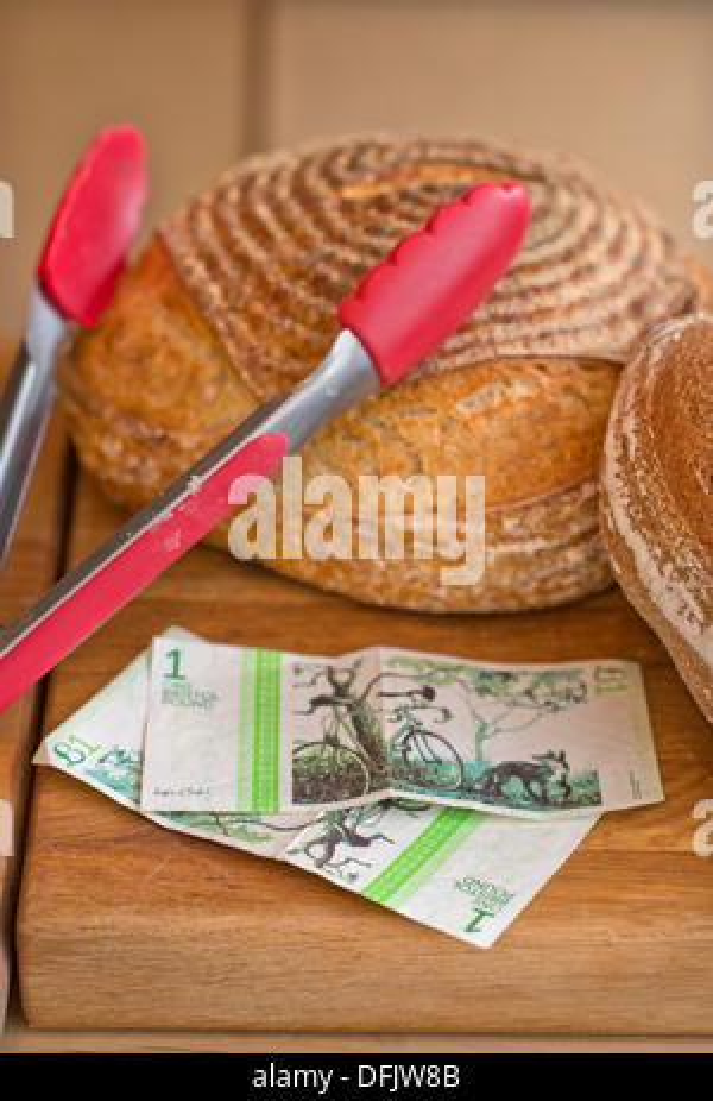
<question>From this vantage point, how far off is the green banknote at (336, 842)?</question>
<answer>57.8 cm</answer>
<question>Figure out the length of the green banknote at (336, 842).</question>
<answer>13.0 cm</answer>
